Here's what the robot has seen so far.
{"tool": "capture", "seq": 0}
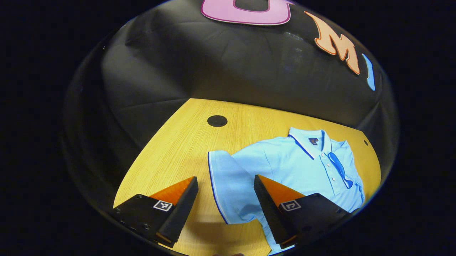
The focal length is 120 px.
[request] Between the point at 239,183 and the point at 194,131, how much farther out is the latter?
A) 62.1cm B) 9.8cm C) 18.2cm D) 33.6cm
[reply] B
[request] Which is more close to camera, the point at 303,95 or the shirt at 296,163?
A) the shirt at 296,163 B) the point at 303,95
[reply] A
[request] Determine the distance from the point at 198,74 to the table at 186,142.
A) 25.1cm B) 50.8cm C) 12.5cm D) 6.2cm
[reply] A
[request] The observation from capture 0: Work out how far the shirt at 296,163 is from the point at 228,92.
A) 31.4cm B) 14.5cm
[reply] A
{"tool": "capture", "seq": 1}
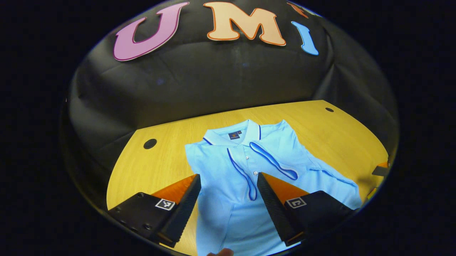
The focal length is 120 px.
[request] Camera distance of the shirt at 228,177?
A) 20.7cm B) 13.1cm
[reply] A
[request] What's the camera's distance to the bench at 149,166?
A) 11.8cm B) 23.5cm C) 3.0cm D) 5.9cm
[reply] B
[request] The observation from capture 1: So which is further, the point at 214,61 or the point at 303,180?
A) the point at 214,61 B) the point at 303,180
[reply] A
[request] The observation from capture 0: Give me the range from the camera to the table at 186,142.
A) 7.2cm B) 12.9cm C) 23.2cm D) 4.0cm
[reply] C
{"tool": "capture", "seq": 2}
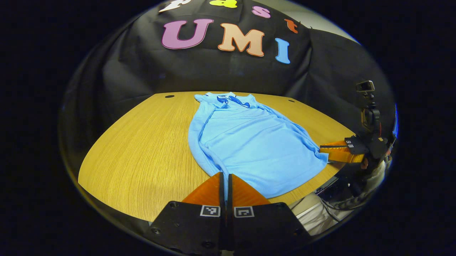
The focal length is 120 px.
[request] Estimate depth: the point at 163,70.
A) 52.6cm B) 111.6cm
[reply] A
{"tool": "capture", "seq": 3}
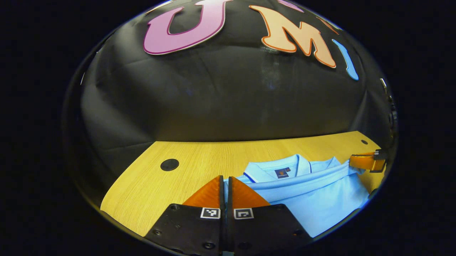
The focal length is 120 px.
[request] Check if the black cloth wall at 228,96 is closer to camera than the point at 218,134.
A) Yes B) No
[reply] A
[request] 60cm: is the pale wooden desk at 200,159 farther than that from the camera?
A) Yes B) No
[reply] B
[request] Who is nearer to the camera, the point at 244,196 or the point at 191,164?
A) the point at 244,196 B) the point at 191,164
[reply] A
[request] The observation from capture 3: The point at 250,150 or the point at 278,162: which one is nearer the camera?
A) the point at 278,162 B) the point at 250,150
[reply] A
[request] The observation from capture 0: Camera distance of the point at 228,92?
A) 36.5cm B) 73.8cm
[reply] A
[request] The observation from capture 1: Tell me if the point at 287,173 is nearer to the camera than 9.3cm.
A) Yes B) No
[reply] B
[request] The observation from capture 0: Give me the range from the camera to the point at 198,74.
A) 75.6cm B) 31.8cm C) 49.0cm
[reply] B
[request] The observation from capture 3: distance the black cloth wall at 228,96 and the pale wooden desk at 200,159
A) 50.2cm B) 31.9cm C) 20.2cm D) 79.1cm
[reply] C
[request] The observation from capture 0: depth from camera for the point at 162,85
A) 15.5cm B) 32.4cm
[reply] B
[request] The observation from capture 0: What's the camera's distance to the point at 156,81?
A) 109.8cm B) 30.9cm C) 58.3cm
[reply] B
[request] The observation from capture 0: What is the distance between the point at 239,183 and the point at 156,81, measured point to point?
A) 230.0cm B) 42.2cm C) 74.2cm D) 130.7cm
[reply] B
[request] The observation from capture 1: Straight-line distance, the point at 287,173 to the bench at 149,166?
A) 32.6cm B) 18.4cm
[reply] A
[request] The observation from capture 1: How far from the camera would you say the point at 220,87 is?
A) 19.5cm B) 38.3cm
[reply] B
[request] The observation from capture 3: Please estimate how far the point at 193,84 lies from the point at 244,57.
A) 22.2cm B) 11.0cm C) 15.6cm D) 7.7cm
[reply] C
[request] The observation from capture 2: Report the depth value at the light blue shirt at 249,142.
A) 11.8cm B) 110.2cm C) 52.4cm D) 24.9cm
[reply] D
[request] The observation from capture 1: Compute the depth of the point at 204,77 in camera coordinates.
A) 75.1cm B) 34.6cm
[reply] B
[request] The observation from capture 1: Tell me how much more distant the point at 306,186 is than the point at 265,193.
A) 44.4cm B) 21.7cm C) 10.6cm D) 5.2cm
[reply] D
